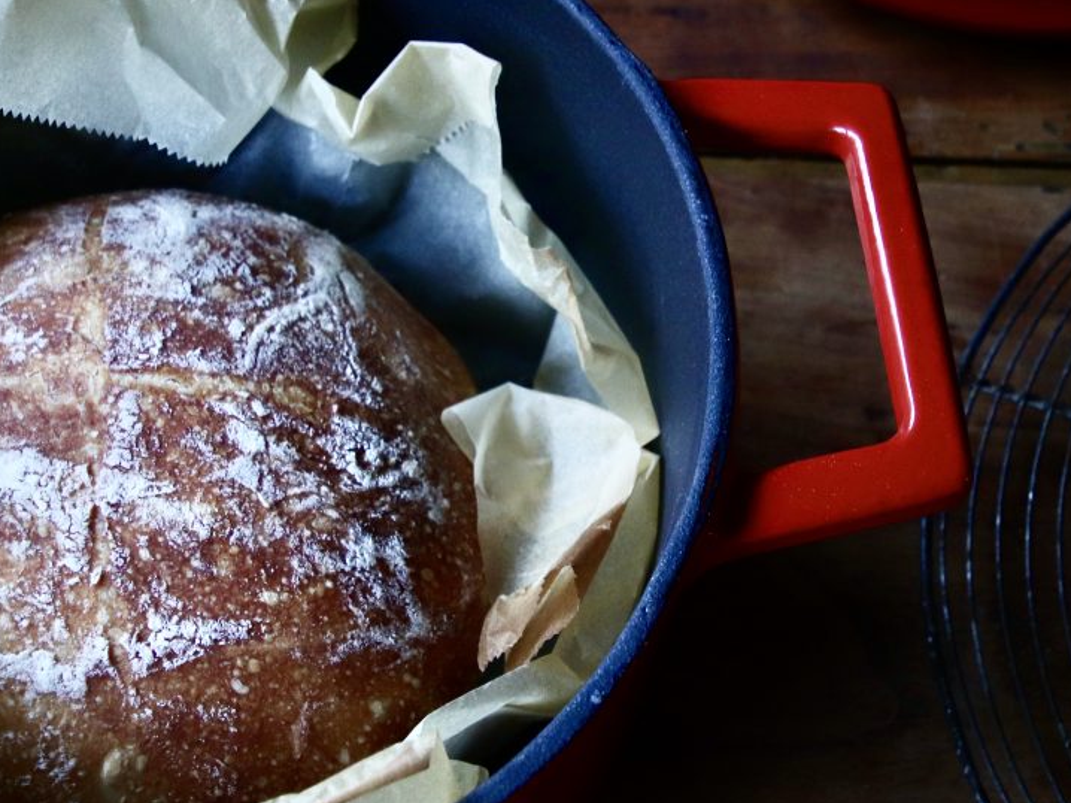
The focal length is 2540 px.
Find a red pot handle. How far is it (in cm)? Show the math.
Pixel: (898, 321)
Endpoints: (821, 82), (867, 523)
Span in the image = sqrt((867 - 821)^2 + (523 - 82)^2) = 443 px
Physical span ≈ 9.5 cm
Distance from the camera = focal length * physical span / span in the image = 2540 * 9.5 / 443 = 54.5 cm
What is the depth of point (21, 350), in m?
0.578
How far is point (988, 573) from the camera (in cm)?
65.7
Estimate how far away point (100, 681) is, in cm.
54.6
